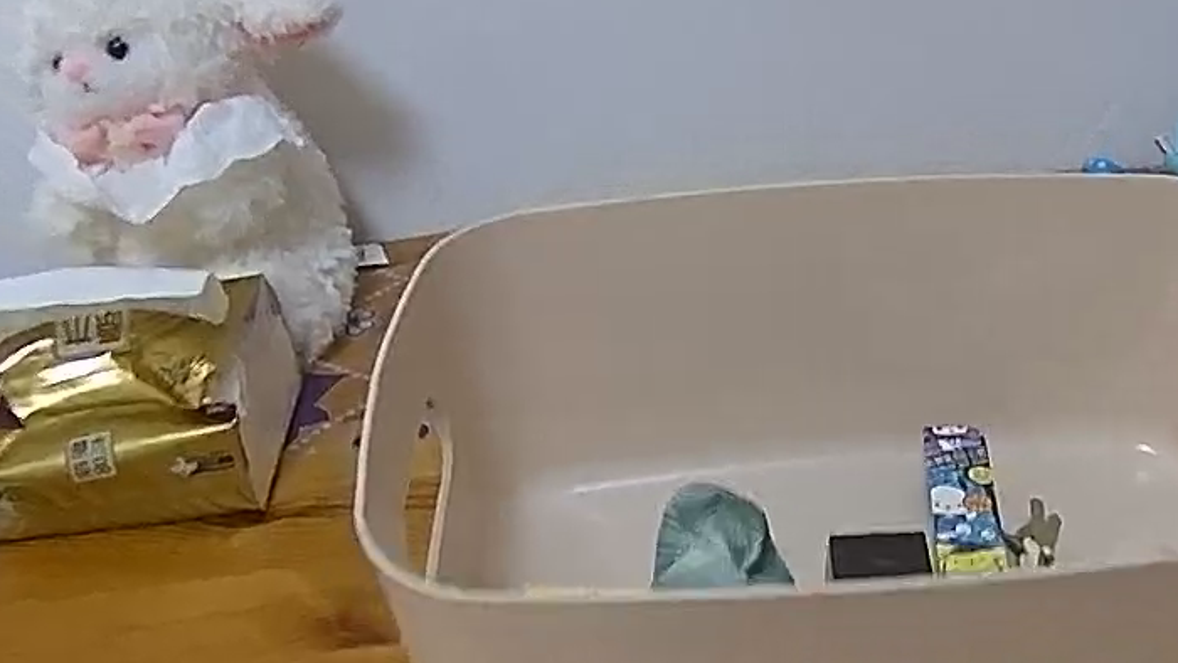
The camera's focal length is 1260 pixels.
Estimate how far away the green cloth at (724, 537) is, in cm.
38.8
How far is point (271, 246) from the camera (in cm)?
55.3
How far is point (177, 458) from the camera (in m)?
0.473
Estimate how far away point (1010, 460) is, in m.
0.477
